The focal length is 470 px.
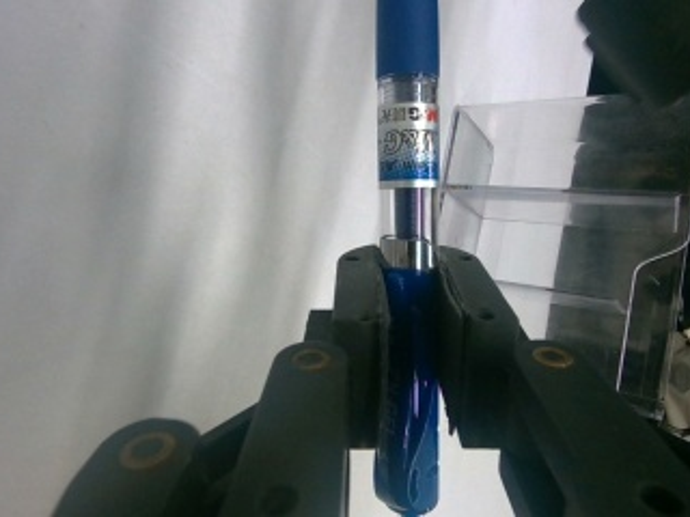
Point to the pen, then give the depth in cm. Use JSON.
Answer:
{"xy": [408, 95], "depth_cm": 8.3}

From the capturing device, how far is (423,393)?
85mm

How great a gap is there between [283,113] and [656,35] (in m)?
0.092

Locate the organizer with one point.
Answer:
(566, 214)

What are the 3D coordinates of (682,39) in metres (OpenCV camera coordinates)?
(0.058, -0.038, 0.078)

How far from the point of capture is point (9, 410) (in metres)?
0.089

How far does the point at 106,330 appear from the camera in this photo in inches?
4.01

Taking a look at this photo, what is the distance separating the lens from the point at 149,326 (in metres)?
0.110

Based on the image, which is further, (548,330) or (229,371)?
(548,330)

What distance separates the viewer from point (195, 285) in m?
0.119

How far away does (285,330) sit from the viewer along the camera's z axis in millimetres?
148

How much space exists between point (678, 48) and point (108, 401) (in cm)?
13.2

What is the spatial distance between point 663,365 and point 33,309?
22.7 centimetres

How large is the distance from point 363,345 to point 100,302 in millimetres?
60

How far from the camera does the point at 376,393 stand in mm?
77

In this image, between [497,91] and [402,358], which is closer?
[402,358]

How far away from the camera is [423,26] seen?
3.15 inches

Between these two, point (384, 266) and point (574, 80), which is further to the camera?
point (574, 80)

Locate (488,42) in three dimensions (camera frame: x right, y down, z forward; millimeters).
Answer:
(78, -117, 250)
